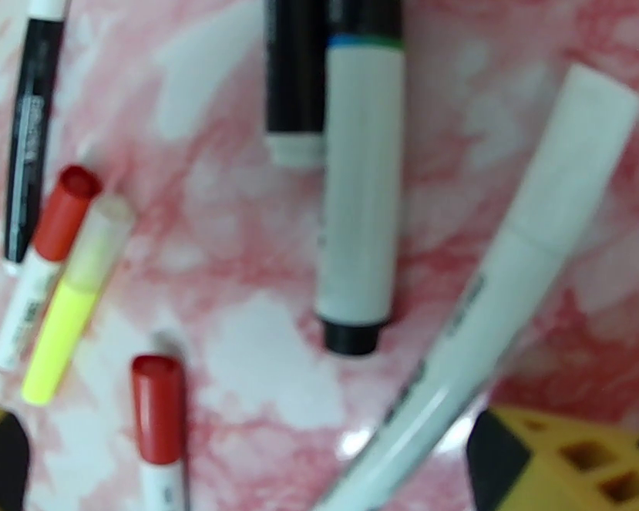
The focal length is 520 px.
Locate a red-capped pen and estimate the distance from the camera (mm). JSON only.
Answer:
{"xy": [159, 414], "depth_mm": 154}

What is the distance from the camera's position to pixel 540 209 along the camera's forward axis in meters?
0.082

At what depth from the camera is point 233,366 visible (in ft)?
0.486

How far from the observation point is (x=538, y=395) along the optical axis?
0.332ft

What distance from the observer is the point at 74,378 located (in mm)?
207

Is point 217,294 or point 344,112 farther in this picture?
point 217,294

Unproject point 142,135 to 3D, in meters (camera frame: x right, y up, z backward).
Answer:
(-0.055, 0.037, -0.151)

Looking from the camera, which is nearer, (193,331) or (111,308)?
(193,331)

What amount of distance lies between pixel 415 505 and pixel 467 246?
7.1 cm

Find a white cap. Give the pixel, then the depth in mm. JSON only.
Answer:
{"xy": [579, 152], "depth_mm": 78}

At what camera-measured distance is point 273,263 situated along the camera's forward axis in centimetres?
13.3

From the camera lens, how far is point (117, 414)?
19.1 cm

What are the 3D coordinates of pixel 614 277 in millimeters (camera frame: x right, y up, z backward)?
(59, -6, -88)

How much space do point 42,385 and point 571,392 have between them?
0.210 metres

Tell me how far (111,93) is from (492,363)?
0.142 metres

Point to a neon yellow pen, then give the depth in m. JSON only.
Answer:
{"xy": [70, 306], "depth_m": 0.174}

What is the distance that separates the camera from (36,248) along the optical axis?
175 millimetres

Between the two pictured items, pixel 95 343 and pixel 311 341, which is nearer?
pixel 311 341

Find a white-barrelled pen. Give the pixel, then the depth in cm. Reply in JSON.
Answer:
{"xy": [464, 351], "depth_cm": 9.3}

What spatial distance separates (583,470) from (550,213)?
0.161ft

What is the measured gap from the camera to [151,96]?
0.146 m
